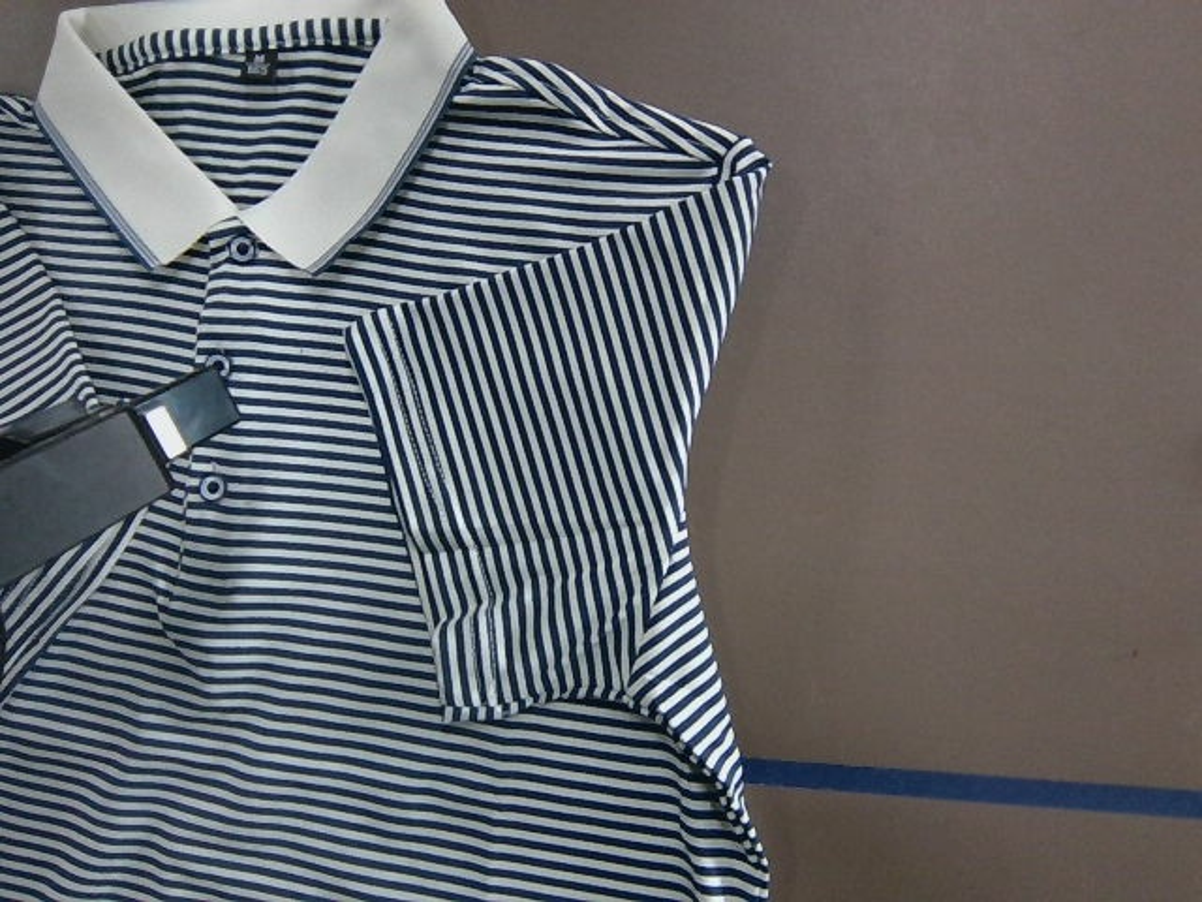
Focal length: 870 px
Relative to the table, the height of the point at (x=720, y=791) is fifteen millimetres.
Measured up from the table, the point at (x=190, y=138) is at zero millimetres.
